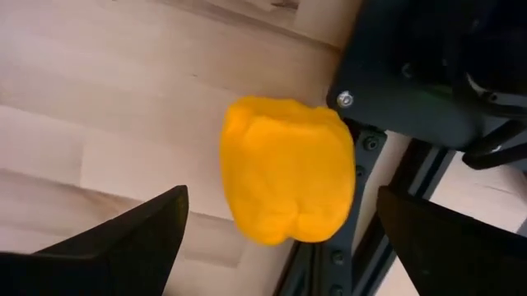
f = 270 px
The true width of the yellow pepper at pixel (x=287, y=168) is 2.6in.
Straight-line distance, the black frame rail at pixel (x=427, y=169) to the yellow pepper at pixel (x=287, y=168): 4.7in.
